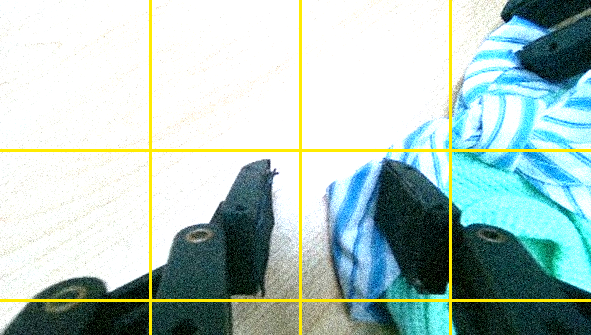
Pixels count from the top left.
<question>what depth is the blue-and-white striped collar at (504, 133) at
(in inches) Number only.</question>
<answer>4</answer>
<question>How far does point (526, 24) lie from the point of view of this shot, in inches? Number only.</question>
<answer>5</answer>
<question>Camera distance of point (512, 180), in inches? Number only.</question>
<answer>4</answer>
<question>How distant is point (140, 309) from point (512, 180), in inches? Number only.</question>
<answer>5</answer>
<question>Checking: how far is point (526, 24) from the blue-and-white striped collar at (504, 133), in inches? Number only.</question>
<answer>2</answer>
